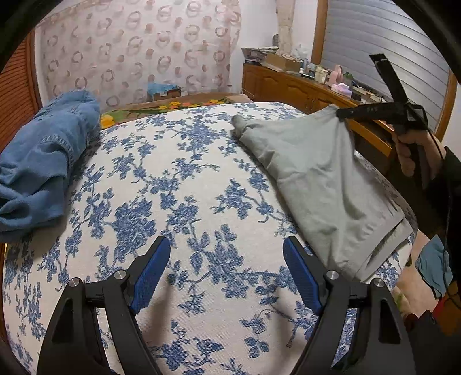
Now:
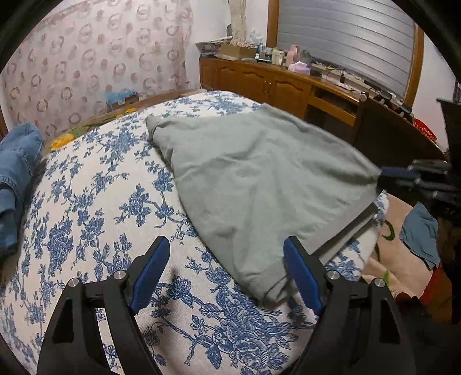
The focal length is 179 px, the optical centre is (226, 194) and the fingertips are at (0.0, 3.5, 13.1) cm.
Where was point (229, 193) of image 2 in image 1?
[322, 200]
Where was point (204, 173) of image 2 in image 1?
[304, 179]
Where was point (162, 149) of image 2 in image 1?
[257, 150]
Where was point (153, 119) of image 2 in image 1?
[240, 118]
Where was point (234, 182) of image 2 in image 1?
[325, 191]
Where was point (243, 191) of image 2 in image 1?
[331, 201]
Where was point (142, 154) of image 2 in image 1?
[227, 149]
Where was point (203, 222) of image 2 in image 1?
[306, 221]
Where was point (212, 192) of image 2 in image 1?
[311, 197]
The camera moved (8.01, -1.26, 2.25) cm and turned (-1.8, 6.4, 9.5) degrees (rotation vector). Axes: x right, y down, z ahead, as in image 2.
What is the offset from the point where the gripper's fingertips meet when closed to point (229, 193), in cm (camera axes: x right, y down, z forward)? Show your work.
Match in image 1: (322, 200)
Lens distortion: too large to triangulate
Estimated depth: about 16.3 cm
Right of the camera = (x - centre x) * depth / focal length = (229 - 226) * 16.3 / 179 = 0.3 cm
Down from the camera = (y - centre y) * depth / focal length = (193 - 194) * 16.3 / 179 = -0.1 cm
From the fingertips = (right, down, depth) - fingertips = (0.3, -0.1, 16.3) - (0.0, 3.5, 13.1) = (0.3, -3.6, 3.2) cm
If I closed now, would that point be between the fingertips? no
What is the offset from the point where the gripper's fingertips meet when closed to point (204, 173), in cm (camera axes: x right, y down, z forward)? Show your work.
Match in image 1: (304, 179)
Lens distortion: too large to triangulate
Estimated depth: about 17.5 cm
Right of the camera = (x - centre x) * depth / focal length = (204 - 226) * 17.5 / 179 = -2.2 cm
Down from the camera = (y - centre y) * depth / focal length = (173 - 194) * 17.5 / 179 = -2.1 cm
From the fingertips = (right, down, depth) - fingertips = (-2.2, -2.1, 17.5) - (0.0, 3.5, 13.1) = (-2.2, -5.6, 4.4) cm
If I closed now, would that point be between the fingertips? no
